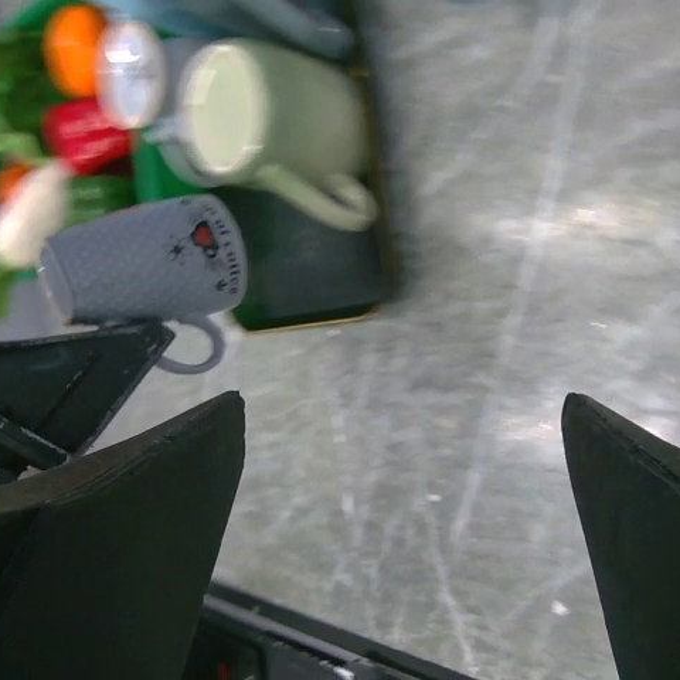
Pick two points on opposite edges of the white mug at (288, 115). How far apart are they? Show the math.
Real size ~ 8.4 cm
Edges: (265, 189), (307, 57)
Size in the image = sqrt((307 - 265)**2 + (189 - 57)**2) = 139 px
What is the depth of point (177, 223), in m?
0.294
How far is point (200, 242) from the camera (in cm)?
29.6
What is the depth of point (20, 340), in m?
0.252
